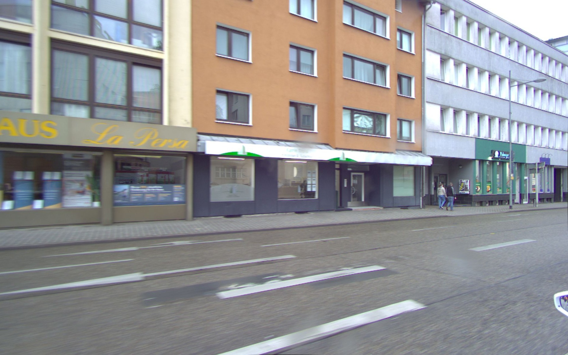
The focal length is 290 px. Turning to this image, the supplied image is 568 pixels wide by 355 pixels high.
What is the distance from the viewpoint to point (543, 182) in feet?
93.8

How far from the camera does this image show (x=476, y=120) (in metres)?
23.5

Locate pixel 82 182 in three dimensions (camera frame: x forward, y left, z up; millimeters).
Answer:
(10733, 7499, -113)

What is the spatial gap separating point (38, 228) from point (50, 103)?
413cm

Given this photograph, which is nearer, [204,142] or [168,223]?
[168,223]

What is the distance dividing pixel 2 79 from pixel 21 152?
5.97m

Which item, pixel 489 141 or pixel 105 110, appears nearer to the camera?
pixel 105 110

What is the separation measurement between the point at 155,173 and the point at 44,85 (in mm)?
7384

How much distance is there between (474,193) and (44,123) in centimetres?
2611

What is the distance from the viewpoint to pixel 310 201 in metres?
15.1

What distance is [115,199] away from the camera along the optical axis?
10798 millimetres

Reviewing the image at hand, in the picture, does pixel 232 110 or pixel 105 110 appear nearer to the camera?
pixel 105 110

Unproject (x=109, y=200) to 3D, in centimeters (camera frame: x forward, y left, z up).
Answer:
(1051, 637, -72)

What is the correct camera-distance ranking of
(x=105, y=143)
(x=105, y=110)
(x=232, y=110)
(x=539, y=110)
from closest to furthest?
(x=105, y=143)
(x=105, y=110)
(x=232, y=110)
(x=539, y=110)

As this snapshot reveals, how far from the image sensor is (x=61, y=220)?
999cm

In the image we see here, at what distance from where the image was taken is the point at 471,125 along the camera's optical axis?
22232mm

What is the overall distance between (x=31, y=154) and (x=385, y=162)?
19596 mm

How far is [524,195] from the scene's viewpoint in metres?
27.0

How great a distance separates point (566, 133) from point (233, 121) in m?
37.9

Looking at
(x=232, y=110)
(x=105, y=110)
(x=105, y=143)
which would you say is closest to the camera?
(x=105, y=143)

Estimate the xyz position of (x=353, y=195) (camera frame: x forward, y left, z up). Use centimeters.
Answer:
(1954, -451, -101)

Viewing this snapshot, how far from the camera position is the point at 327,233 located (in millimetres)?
9174

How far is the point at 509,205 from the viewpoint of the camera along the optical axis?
22028 millimetres
